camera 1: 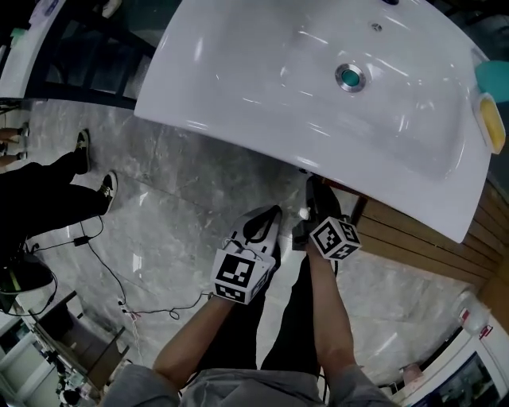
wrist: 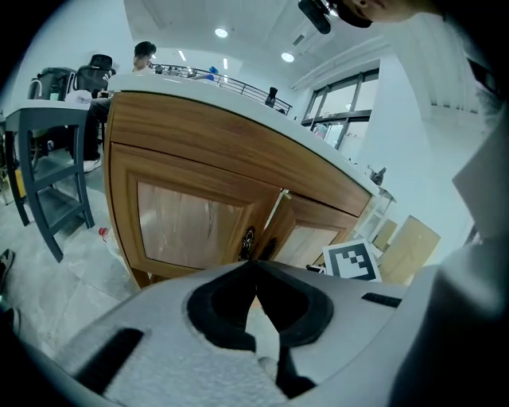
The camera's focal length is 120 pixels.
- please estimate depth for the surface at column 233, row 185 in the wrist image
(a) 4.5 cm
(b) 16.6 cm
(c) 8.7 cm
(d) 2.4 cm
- (b) 16.6 cm
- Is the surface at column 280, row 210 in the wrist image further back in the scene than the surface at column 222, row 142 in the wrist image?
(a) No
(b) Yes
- (b) Yes
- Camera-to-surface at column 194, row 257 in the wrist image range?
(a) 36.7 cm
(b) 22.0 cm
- (b) 22.0 cm
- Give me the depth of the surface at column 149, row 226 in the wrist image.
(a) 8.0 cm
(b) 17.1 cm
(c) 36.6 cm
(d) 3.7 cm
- (b) 17.1 cm
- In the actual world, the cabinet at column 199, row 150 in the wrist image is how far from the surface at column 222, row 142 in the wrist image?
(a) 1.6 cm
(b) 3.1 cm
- (b) 3.1 cm
